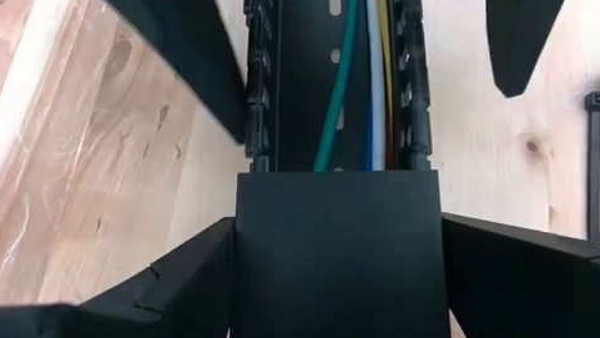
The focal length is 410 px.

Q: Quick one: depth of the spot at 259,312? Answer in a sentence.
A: Along the camera's viewing axis, the spot at 259,312 is 0.093 m out.
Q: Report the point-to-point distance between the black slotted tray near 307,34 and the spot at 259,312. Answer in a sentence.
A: The black slotted tray near 307,34 and the spot at 259,312 are 0.086 m apart.
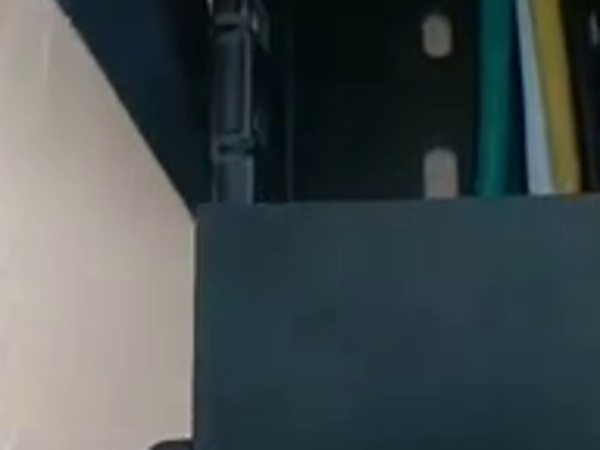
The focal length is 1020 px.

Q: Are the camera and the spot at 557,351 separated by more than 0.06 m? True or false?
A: True.
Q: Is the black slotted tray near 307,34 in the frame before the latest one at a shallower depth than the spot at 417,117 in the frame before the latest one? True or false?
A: False.
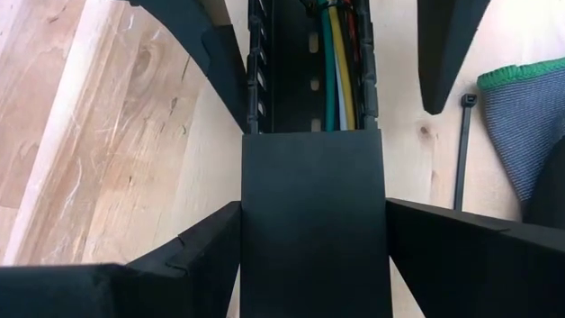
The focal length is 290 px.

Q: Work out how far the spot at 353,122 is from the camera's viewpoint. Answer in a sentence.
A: From the viewpoint of this photo, the spot at 353,122 is 0.113 m away.
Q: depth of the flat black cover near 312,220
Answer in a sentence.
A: The flat black cover near 312,220 sits 0.095 m from the camera.
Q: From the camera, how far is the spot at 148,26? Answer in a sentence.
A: The range from the camera to the spot at 148,26 is 0.176 m.
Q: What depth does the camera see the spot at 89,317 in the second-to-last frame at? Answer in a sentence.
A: Relative to the camera, the spot at 89,317 in the second-to-last frame sits at a depth of 0.150 m.
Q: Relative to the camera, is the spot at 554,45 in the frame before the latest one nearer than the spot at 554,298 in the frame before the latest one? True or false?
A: False.
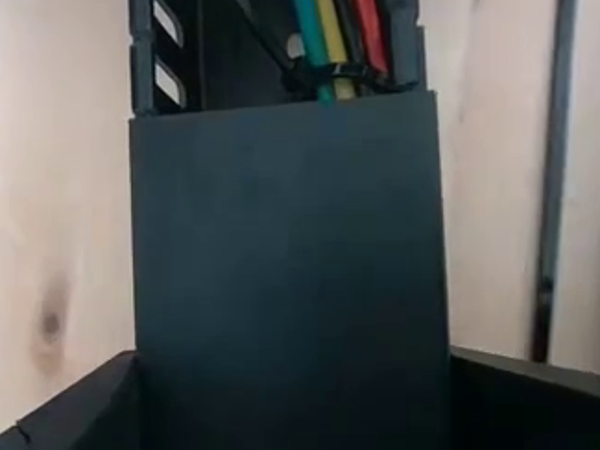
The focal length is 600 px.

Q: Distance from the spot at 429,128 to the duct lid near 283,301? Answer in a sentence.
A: The vector from the duct lid near 283,301 to the spot at 429,128 has a length of 0.033 m.
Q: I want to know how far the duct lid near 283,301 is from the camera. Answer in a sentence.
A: The picture puts the duct lid near 283,301 at a depth of 0.090 m.
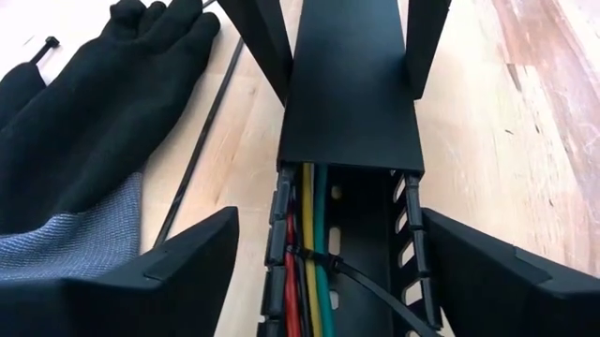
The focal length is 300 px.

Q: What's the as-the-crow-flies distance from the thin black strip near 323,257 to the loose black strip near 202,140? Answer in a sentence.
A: As the crow flies, the thin black strip near 323,257 to the loose black strip near 202,140 is 0.099 m.
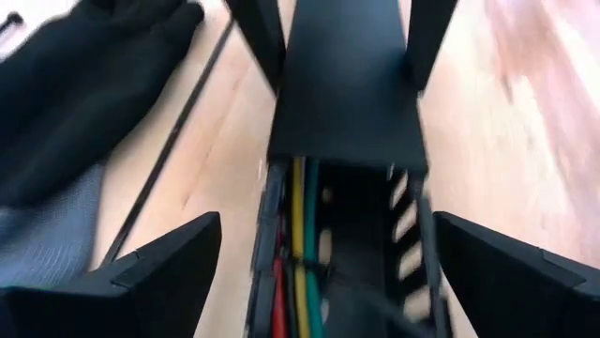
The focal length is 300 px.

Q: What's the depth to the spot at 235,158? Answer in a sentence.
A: The spot at 235,158 lies at roughly 0.151 m from the camera.
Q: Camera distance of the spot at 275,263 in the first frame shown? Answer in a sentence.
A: The spot at 275,263 in the first frame shown appears at a camera distance of 0.095 m.
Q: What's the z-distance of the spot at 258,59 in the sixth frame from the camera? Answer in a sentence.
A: The distance between the camera and the spot at 258,59 in the sixth frame comes out to 0.114 m.
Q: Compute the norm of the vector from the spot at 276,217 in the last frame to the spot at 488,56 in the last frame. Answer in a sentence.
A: Taking depth into account, the spot at 276,217 in the last frame and the spot at 488,56 in the last frame are 0.201 m apart.
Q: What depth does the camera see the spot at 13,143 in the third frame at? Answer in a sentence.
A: Seen from the camera, the spot at 13,143 in the third frame lies at a depth of 0.163 m.
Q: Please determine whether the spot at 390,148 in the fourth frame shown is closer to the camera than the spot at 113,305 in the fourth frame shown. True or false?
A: True.
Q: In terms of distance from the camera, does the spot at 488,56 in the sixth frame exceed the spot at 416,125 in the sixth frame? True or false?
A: True.
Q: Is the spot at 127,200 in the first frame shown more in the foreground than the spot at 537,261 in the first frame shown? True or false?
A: False.
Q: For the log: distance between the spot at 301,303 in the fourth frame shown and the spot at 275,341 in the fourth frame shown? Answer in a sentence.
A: The spot at 301,303 in the fourth frame shown and the spot at 275,341 in the fourth frame shown sit about 0.007 m from each other.
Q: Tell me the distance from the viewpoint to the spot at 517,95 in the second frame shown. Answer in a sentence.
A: The estimated depth of the spot at 517,95 in the second frame shown from the camera is 0.127 m.
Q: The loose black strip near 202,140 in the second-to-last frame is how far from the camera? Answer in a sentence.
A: The picture puts the loose black strip near 202,140 in the second-to-last frame at a depth of 0.168 m.
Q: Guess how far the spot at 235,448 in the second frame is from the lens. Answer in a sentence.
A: The camera sees the spot at 235,448 in the second frame at a depth of 0.092 m.
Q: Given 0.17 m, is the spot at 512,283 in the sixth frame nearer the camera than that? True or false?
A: True.
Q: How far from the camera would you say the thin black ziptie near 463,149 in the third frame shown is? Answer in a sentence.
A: The thin black ziptie near 463,149 in the third frame shown is at a depth of 0.149 m.
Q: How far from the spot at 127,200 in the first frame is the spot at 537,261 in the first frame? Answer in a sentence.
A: The distance of the spot at 537,261 in the first frame from the spot at 127,200 in the first frame is about 0.136 m.
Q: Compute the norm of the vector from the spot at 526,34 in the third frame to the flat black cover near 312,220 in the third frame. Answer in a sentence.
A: Measured in 3D, the distance from the spot at 526,34 in the third frame to the flat black cover near 312,220 in the third frame is 0.168 m.
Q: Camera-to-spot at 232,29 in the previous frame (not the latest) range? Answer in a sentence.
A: The distance between the lens and the spot at 232,29 in the previous frame (not the latest) is 0.223 m.
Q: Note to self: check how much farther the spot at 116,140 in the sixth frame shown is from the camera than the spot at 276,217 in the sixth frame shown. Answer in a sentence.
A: The spot at 116,140 in the sixth frame shown is more remote from the camera than the spot at 276,217 in the sixth frame shown by 0.056 m.
